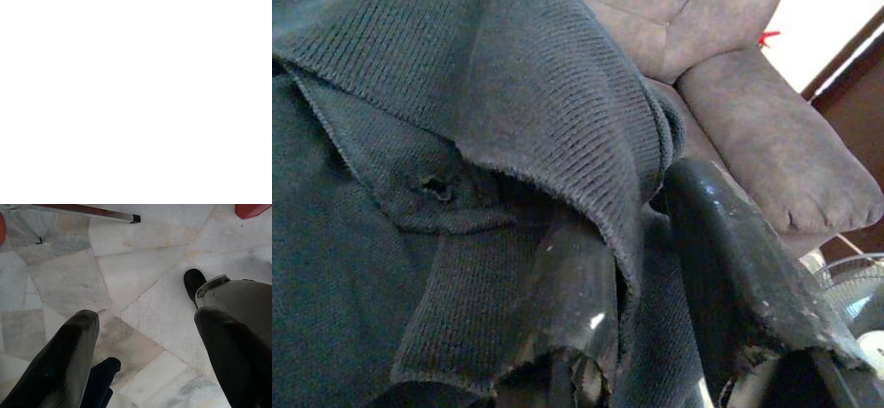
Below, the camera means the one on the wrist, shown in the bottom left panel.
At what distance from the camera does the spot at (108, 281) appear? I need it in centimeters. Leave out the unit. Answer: 64.6
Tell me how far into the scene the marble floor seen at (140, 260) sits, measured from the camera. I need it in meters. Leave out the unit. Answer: 0.609
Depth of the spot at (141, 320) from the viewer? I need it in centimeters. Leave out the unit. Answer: 65.6
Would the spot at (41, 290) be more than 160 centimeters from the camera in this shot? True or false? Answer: false
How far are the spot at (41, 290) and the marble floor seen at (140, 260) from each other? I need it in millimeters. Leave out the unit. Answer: 443
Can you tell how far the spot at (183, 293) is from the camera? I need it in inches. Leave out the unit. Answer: 23.9
